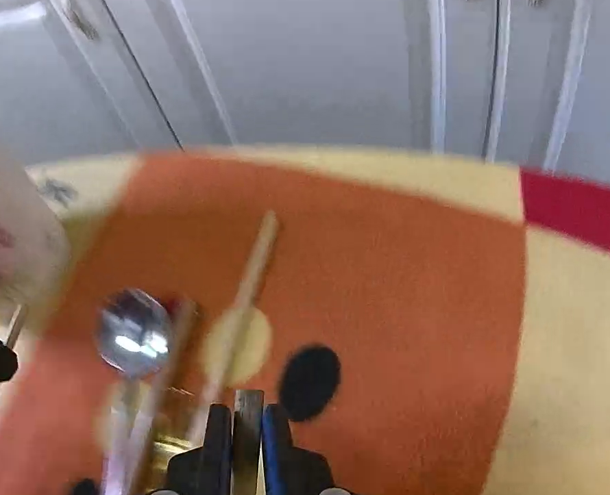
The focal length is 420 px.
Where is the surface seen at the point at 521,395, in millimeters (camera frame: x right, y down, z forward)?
(97, 60, 160)

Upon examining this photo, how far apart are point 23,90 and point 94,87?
14.3 cm

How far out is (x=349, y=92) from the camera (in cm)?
49.4

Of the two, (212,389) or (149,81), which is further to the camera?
(149,81)

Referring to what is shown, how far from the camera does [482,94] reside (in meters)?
0.45

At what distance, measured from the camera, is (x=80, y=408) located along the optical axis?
7.31 inches

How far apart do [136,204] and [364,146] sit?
1.207 ft

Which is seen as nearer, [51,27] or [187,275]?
[187,275]

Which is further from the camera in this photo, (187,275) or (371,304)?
(187,275)

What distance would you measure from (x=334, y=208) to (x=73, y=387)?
17.5 cm

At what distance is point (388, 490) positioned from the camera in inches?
5.75

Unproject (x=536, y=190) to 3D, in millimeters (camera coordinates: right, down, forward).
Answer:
(137, -37, 222)

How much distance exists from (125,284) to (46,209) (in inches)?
3.28

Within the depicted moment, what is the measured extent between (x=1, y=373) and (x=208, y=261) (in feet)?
0.41

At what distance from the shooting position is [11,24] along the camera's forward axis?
0.43 metres

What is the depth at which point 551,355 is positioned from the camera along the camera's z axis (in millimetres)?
167

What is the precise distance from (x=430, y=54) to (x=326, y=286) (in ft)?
1.15

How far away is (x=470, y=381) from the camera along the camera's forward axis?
0.17 meters

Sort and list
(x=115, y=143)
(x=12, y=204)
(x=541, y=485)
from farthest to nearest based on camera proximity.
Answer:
(x=115, y=143), (x=12, y=204), (x=541, y=485)

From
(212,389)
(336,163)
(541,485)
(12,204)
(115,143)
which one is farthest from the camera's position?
(115,143)

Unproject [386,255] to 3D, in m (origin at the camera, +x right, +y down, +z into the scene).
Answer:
(0.041, 0.004, 0.212)

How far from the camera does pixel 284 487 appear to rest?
0.246 ft

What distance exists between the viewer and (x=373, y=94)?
1.602 ft
